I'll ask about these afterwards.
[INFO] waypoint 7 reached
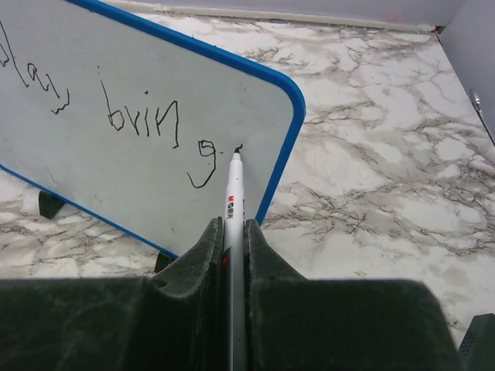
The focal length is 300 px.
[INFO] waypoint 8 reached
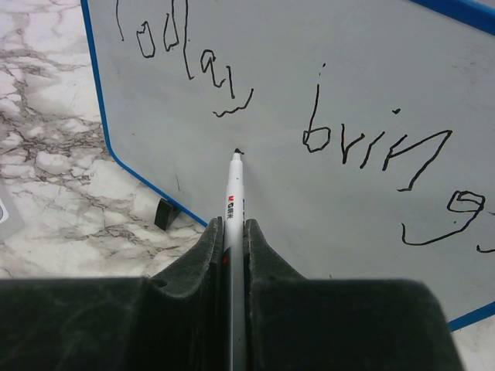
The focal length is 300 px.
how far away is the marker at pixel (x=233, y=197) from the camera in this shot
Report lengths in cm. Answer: 15.4 cm
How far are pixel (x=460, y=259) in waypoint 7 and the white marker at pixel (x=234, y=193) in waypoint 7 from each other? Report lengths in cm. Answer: 33.0 cm
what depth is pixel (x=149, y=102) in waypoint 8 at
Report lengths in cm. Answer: 21.3 cm
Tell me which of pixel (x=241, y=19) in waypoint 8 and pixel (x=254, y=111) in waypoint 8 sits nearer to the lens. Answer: pixel (x=241, y=19) in waypoint 8
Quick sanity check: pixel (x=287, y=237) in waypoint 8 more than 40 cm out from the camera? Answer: no
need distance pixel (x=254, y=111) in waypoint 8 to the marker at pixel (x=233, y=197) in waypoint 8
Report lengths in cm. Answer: 5.0 cm
